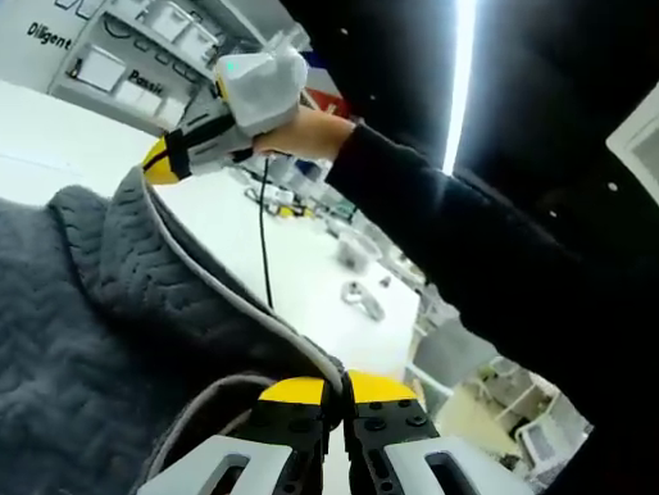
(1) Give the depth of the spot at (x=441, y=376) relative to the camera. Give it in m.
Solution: Estimated at 0.83 metres.
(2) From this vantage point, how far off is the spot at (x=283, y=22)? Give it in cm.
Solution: Depth: 218 centimetres.
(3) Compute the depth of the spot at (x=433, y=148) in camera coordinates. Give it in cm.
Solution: The spot at (x=433, y=148) sits about 445 centimetres away.
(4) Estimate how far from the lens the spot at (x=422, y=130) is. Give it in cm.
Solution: That's 410 centimetres.
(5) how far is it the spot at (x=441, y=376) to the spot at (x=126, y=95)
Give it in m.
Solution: 2.77 metres
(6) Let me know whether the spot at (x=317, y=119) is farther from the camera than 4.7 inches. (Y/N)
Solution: Y
